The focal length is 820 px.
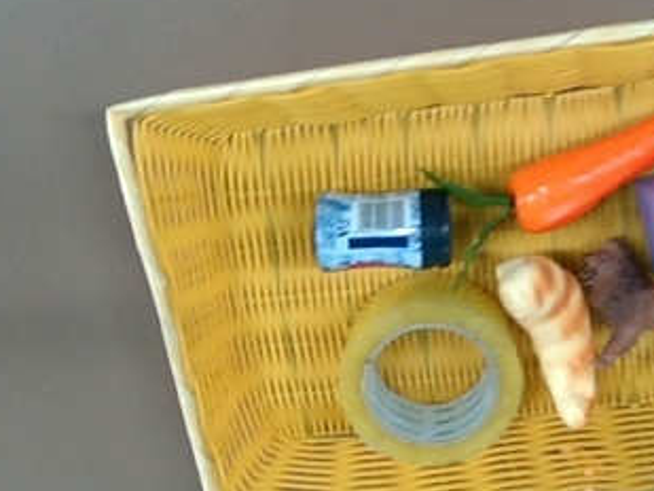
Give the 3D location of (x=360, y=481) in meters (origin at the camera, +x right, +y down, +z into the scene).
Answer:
(0.023, 0.155, 0.540)

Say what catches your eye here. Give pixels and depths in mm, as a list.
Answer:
- bottle [382,231]: 469 mm
- yellow basket [176,303]: 496 mm
- tape [437,371]: 541 mm

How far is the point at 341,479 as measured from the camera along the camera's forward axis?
1.788 feet

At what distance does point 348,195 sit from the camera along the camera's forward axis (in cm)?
48.4

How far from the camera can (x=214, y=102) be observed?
0.448m

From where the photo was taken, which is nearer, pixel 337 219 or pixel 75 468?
pixel 337 219

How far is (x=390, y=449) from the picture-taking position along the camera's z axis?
50.6 centimetres

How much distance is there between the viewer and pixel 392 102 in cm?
47.0

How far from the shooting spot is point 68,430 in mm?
592

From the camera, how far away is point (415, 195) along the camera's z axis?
473mm

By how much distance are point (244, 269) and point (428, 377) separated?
5.50 inches

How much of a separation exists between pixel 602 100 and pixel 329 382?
25.5 cm

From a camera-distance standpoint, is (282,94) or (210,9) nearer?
(282,94)

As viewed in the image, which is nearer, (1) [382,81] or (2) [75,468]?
(1) [382,81]

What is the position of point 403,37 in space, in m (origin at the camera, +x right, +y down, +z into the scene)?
(0.046, -0.123, 0.481)

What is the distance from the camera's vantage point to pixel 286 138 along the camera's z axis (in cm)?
50.3

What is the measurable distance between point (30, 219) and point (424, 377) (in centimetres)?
27.0

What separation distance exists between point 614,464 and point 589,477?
0.019m
